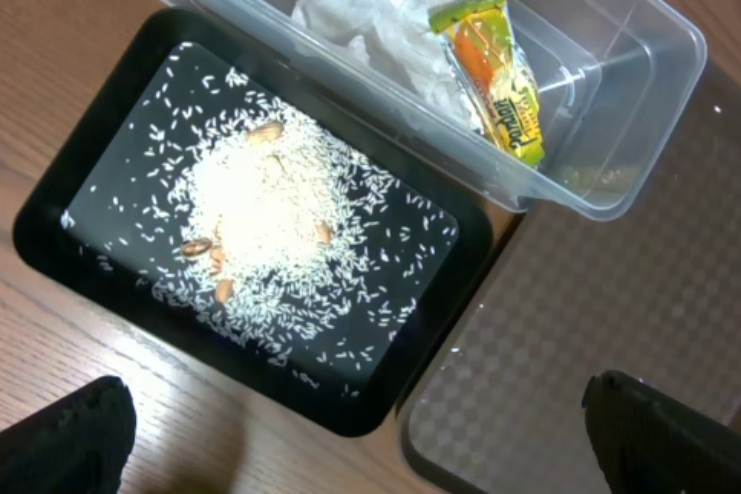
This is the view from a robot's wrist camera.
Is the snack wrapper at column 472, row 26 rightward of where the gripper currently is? Yes
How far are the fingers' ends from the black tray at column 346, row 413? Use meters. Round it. 0.30m
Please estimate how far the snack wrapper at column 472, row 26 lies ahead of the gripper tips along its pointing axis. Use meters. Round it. 0.28m
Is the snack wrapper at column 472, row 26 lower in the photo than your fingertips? No
